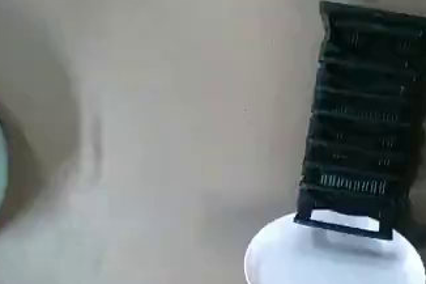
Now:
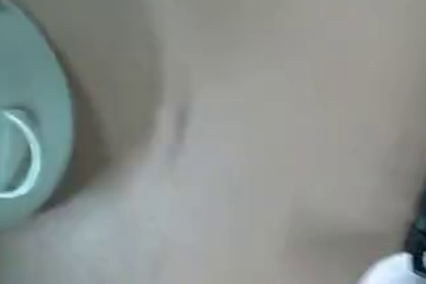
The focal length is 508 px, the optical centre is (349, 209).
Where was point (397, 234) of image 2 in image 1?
[294, 200]
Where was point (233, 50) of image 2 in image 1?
[129, 69]
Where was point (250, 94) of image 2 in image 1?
[149, 103]
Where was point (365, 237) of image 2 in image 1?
[267, 207]
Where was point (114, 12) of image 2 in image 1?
[27, 55]
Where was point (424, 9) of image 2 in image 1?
[277, 8]
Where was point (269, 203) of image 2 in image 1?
[182, 192]
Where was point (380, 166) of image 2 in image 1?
[268, 144]
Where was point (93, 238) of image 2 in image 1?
[39, 249]
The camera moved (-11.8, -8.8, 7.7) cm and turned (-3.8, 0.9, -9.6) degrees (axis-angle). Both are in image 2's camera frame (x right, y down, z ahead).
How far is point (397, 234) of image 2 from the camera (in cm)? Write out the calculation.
Same point in image 1: (294, 200)
Lens distortion: small
Without the rotation = (294, 200) rotated by (3.8, -0.9, 9.6) degrees = (291, 157)
Parallax in x = 291 - 397 = -106 px
Pixels from centre = 291 - 349 = -58 px
Depth = (focal length · move right - pixels from centre · move ahead) / parallax = (508 · (-11.8) - (-58) · 7.7) / (-106) = (-5994.4 - (-446.6)) / (-106) = -5547.8 / (-106) = 52.3 cm
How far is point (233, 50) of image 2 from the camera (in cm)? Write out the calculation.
Same point in image 1: (129, 69)
Lens distortion: small
Without the rotation = (129, 69) rotated by (3.8, -0.9, 9.6) degrees = (144, -6)
Parallax in x = 144 - 233 = -89 px
Pixels from centre = 144 - 349 = -205 px
Depth = (focal length · move right - pixels from centre · move ahead) / parallax = (508 · (-11.8) - (-205) · 7.7) / (-89) = (-5994.4 - (-1578.5)) / (-89) = -4415.9 / (-89) = 49.6 cm
